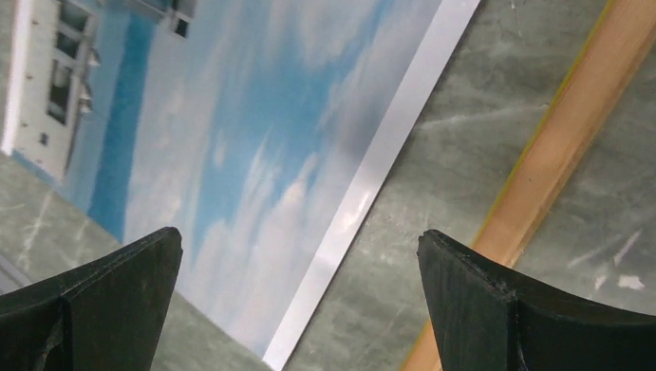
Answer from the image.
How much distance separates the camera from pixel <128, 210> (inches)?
11 inches

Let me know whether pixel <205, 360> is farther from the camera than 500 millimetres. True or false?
False

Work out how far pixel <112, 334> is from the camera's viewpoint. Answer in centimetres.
10 centimetres

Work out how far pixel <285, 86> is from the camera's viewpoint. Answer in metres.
0.22 metres

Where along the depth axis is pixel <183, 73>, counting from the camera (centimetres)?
24 centimetres

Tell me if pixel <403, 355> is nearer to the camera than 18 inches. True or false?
True

